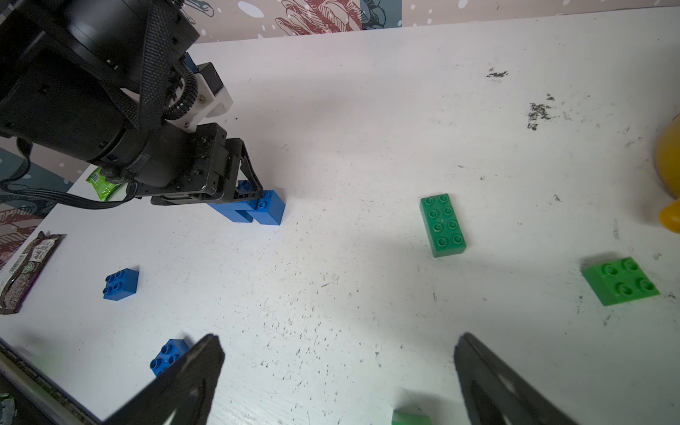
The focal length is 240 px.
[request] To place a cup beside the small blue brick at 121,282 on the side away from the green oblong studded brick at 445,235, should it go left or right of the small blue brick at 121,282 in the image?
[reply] Left.
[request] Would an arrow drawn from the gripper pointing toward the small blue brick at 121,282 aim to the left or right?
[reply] Left.
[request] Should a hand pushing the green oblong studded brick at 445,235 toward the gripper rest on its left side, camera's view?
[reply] No.
